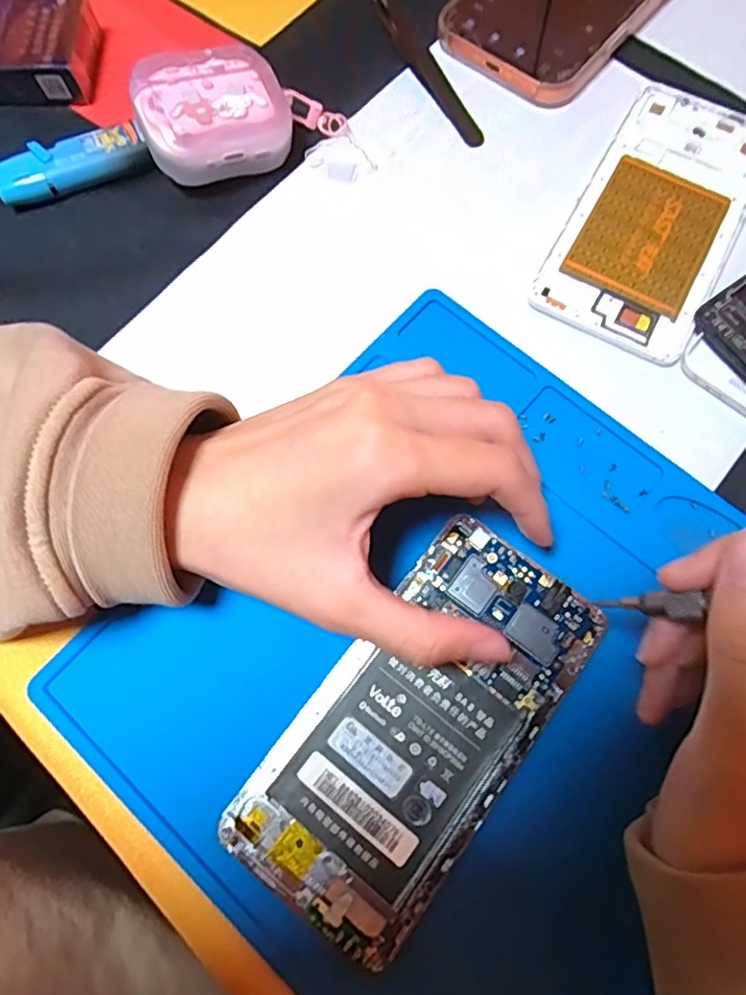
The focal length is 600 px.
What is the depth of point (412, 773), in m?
0.21
